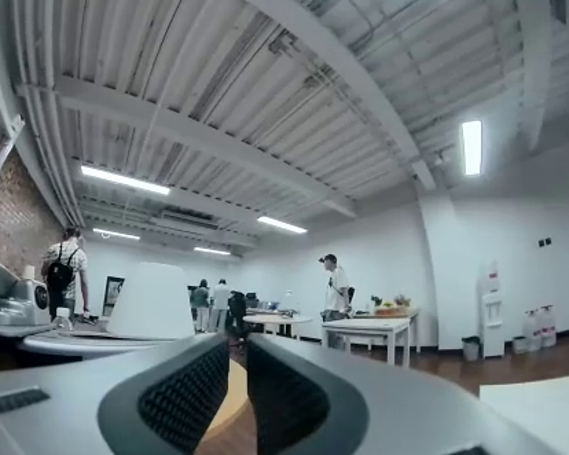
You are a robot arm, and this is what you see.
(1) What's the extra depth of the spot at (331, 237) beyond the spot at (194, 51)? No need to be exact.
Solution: 3.1 metres.
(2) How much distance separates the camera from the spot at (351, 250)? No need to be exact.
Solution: 4.0 metres.
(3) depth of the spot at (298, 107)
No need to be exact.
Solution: 2.0 metres.
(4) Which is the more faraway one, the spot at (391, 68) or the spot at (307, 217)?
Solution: The spot at (307, 217).
